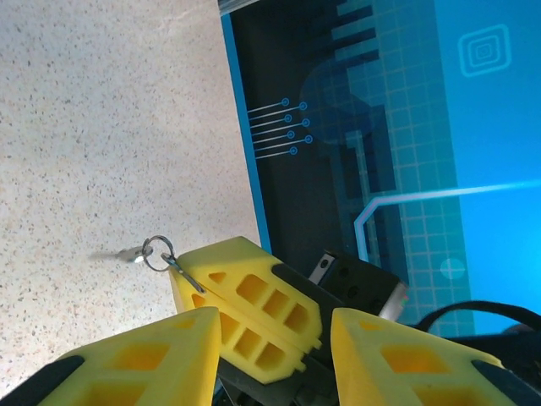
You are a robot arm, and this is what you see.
which nearer the surface at x=206, y=299 vs the surface at x=270, y=77:
The surface at x=206, y=299
depth at the surface at x=522, y=195:
23.1 in
the surface at x=27, y=364 or the surface at x=192, y=172 in front:
The surface at x=27, y=364
